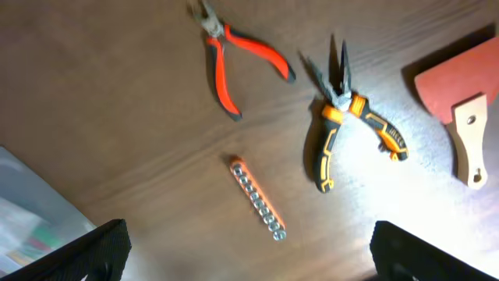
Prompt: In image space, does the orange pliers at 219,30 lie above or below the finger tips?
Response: above

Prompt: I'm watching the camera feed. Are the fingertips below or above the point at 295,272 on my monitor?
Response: above

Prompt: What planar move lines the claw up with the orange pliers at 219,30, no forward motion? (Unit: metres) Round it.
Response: left 0.03, then up 0.07

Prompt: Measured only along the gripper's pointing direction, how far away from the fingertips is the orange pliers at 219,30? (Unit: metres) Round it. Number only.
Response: 0.17

